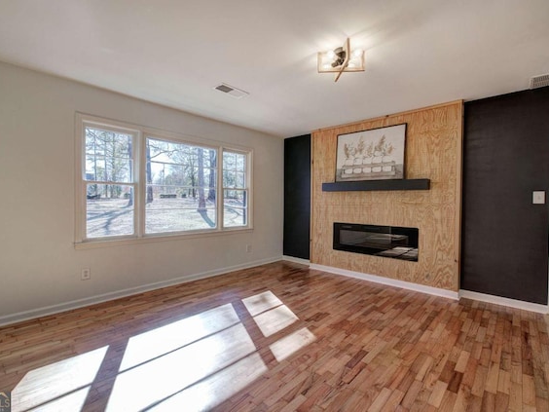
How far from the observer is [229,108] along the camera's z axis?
375cm

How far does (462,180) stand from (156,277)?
14.4ft

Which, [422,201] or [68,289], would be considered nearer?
[68,289]

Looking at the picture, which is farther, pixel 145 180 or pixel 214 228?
pixel 214 228

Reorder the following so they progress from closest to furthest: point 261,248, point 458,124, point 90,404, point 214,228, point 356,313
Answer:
1. point 90,404
2. point 356,313
3. point 458,124
4. point 214,228
5. point 261,248

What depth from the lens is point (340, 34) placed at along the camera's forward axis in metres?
2.11

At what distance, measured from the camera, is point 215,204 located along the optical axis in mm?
4372

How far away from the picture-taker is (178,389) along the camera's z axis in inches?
67.5

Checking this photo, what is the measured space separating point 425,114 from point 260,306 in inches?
136

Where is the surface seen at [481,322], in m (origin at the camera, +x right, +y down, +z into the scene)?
(2.16, 1.23, 2.85)

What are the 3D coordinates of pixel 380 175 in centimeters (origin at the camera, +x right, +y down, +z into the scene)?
(162, -47, 413)

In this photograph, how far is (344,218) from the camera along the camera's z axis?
4.63m

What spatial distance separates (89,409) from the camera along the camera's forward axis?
1.50 metres

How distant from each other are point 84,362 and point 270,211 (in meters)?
3.83

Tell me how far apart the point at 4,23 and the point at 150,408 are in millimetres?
2956

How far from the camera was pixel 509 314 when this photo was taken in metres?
3.10

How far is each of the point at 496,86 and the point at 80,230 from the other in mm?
5049

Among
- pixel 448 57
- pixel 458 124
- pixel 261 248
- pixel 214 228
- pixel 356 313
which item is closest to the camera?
pixel 448 57

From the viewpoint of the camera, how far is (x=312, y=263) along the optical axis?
198 inches

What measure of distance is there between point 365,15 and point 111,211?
3.35 m

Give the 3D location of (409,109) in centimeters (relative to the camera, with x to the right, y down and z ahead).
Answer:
(193, -139, 387)

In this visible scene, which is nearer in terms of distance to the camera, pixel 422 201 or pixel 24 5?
pixel 24 5

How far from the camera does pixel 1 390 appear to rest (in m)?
1.64
